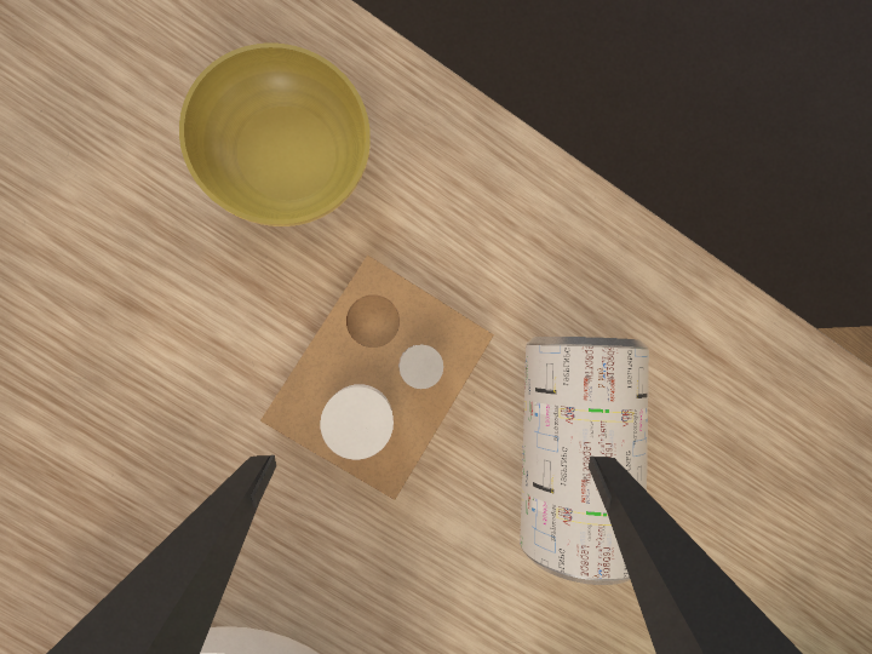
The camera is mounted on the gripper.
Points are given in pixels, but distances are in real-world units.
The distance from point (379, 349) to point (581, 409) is 11.5 cm.
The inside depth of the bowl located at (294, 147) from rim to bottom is 2.6 cm.
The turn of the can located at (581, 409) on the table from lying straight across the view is 88 degrees.
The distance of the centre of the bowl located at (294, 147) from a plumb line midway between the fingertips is 16.6 cm.
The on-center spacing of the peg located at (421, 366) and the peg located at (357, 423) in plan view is 4.5 cm.
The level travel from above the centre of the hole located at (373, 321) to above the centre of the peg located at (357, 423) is 5.6 cm.
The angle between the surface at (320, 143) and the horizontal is 0 degrees.
